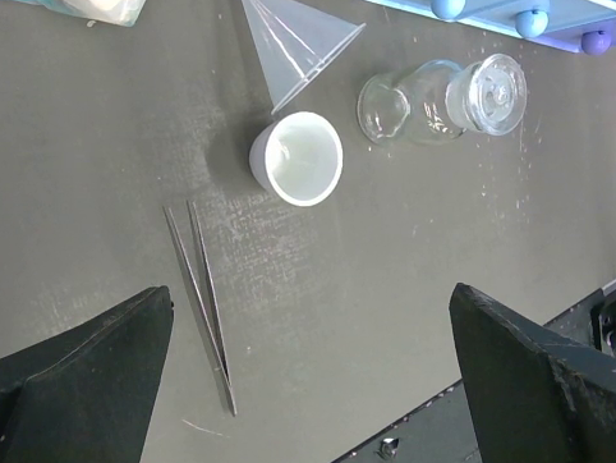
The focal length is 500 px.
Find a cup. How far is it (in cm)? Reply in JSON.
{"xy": [297, 156], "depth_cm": 27.0}
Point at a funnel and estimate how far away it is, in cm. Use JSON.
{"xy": [297, 39], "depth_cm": 23.5}
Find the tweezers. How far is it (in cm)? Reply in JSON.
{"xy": [212, 324], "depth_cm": 27.5}
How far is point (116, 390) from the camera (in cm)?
10.8
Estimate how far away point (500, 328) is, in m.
0.108
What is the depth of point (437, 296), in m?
0.361
